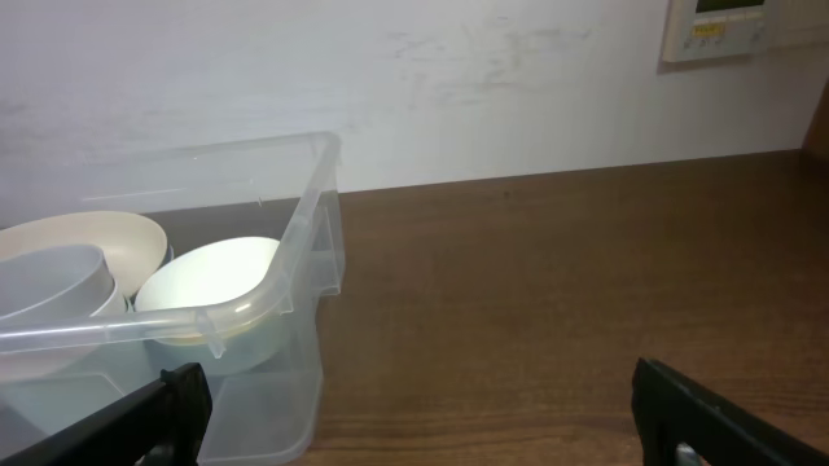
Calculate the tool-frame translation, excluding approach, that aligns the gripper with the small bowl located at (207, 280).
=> Left by 17.4 cm; down by 11.4 cm
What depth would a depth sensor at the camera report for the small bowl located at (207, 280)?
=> Approximately 35.5 cm
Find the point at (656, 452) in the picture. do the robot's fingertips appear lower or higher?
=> Higher
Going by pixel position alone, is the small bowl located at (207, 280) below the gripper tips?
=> No
